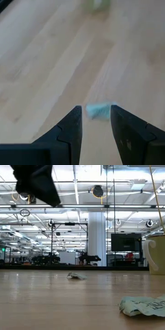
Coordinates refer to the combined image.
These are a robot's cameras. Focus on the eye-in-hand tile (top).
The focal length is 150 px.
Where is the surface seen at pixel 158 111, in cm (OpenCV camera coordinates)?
(13.3, 5.1, 25.9)

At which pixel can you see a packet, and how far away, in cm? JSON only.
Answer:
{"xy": [97, 110], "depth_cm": 26.5}

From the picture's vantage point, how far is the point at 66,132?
66 mm

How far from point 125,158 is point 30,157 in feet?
0.21

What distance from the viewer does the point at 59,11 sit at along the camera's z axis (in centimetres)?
40.7

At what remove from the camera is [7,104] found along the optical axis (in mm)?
298

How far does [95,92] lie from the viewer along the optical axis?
11.33 inches

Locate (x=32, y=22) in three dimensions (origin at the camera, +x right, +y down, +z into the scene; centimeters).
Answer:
(-13.4, -16.3, 39.9)

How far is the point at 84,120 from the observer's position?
0.27 metres

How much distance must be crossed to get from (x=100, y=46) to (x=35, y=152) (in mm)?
320

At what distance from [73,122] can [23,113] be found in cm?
23.9

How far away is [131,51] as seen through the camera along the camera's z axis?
0.32 m

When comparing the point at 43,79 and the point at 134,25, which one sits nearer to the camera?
the point at 43,79

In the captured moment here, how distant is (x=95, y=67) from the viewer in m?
0.31

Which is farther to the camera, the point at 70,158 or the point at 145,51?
the point at 145,51

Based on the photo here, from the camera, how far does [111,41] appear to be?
0.34 metres

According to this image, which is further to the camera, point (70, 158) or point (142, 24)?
point (142, 24)

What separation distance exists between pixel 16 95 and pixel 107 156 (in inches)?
8.27
